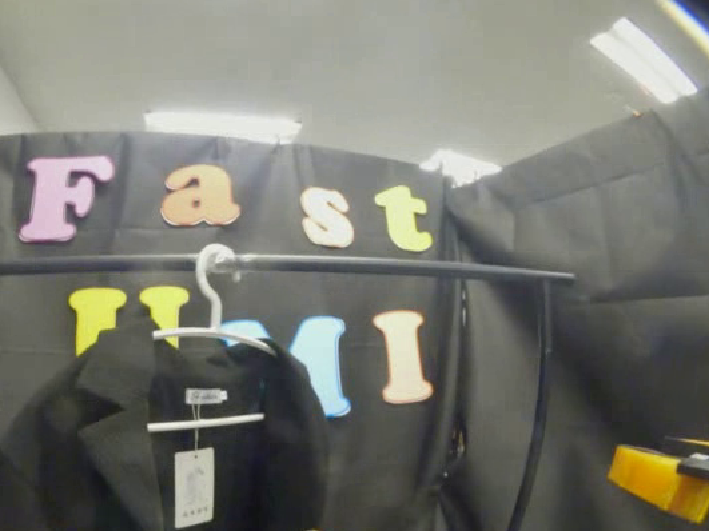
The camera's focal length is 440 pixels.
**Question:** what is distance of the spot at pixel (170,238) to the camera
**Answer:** 49.1 inches

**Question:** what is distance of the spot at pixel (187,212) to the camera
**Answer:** 51.4 inches

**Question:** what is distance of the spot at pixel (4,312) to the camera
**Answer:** 34.2 inches

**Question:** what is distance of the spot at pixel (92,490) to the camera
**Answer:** 8.3 inches

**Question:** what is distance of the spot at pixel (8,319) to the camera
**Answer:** 34.2 inches

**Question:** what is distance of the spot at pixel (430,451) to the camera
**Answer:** 51.2 inches

